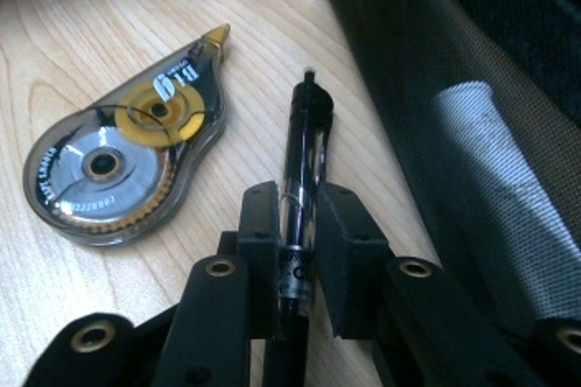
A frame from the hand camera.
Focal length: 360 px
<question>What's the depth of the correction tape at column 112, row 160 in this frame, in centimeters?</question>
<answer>Somewhere near 11.5cm.</answer>
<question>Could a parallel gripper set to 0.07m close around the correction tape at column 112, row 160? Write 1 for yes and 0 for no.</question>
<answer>1</answer>
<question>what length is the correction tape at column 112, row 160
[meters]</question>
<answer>Somewhere around 0.070m.</answer>
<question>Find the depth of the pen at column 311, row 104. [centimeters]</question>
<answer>It's 11.6cm away.</answer>
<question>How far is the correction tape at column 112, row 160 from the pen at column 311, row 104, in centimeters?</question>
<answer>6.7cm</answer>
